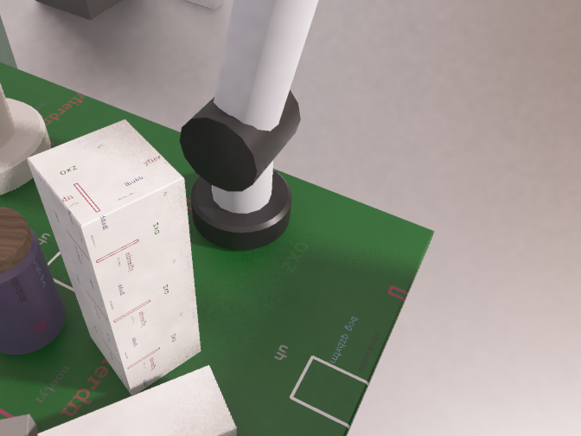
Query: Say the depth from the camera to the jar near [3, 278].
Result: About 41.6 centimeters from the camera.
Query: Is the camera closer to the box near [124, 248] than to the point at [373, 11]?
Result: yep
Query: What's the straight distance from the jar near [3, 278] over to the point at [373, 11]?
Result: Estimated: 213.6 centimeters.
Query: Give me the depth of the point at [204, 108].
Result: I'd say 49.5 centimeters.
